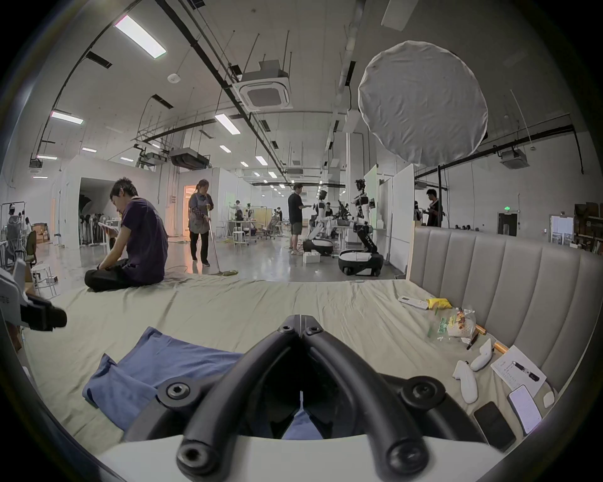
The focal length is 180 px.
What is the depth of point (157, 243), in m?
0.807
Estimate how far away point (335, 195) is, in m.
6.956
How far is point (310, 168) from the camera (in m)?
7.434
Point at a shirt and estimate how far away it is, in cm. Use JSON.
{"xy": [294, 201], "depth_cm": 422.7}
